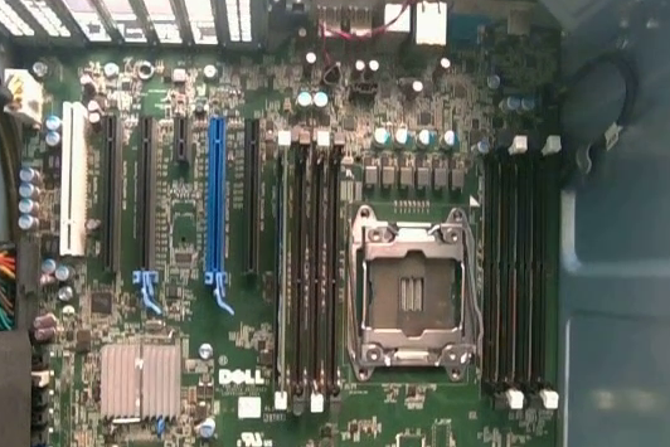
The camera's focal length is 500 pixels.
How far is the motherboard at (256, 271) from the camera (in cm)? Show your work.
Physical size ~ 30.4 cm
Opposite edges: (43, 271), (554, 273)
Size in pixels = sqrt((554 - 43)**2 + (273 - 271)**2) = 511 px
Depth = focal length * physical size / size in pixels = 500 * 30.4 / 511 = 29.7 cm
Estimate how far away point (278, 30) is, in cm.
29.4
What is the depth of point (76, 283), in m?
0.292
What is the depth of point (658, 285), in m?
0.228
